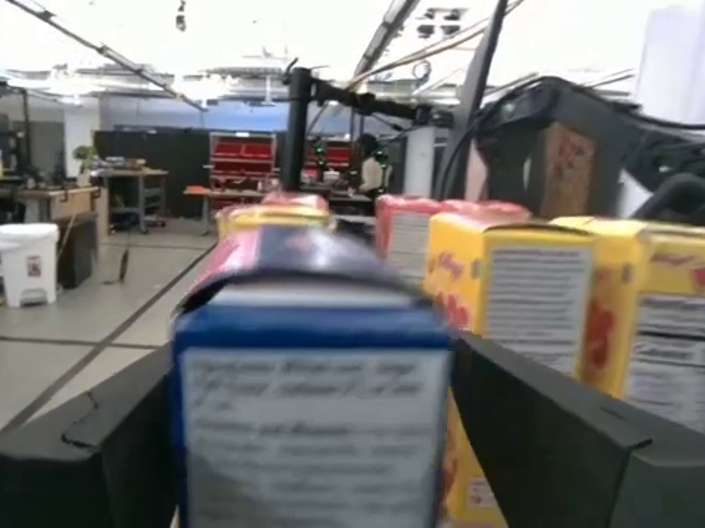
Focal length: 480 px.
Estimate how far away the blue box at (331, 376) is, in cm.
7.7
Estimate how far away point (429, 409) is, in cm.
7.8
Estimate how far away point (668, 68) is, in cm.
363.9
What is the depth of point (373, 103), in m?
1.19
